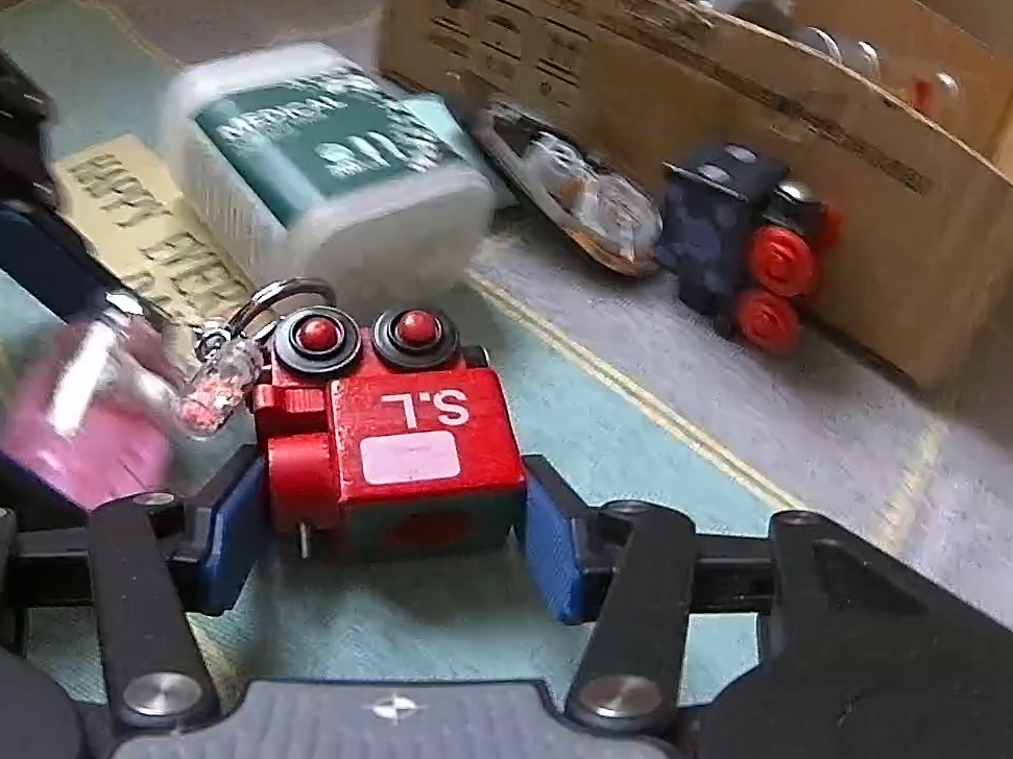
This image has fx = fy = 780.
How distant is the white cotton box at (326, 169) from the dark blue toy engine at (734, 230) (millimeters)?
111

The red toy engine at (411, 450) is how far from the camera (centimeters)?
12.9

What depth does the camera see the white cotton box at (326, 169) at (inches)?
7.4

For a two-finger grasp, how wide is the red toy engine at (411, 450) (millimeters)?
44

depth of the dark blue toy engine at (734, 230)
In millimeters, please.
197

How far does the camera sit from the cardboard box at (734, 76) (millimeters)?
208

